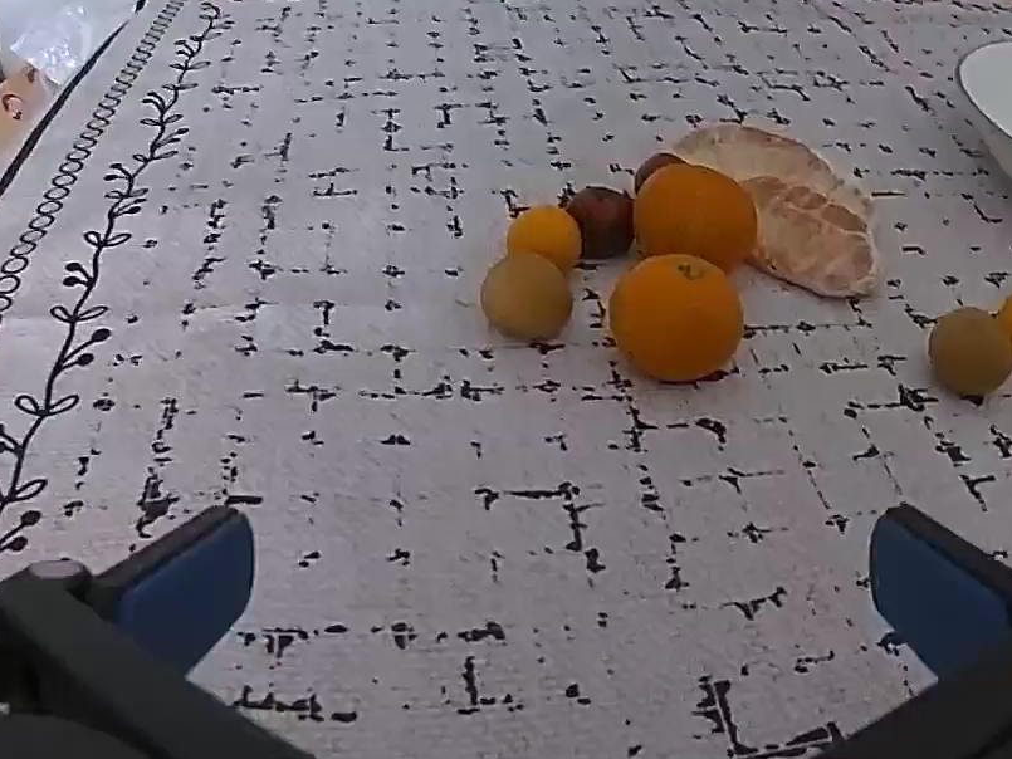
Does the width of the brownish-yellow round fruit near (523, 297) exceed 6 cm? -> no
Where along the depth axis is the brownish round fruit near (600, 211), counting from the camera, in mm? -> 321 mm
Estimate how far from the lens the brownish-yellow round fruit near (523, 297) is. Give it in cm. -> 28.2 cm
